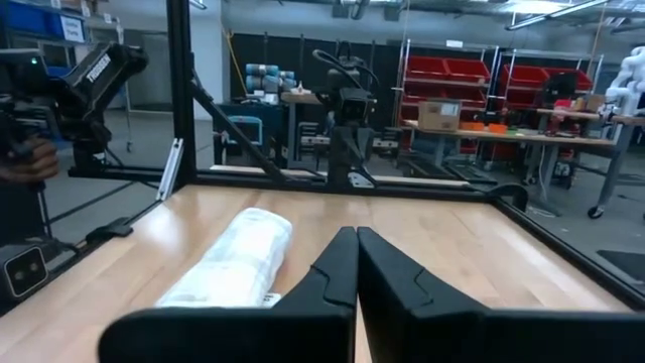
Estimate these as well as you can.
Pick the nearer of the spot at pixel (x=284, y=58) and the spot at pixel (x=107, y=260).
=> spot at pixel (x=107, y=260)
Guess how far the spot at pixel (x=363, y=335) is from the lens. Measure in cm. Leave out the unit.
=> 34
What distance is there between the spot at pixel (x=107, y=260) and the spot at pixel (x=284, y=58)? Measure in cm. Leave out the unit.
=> 424
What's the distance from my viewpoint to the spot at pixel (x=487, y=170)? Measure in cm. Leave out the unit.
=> 391
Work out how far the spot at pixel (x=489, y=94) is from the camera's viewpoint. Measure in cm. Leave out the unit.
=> 400
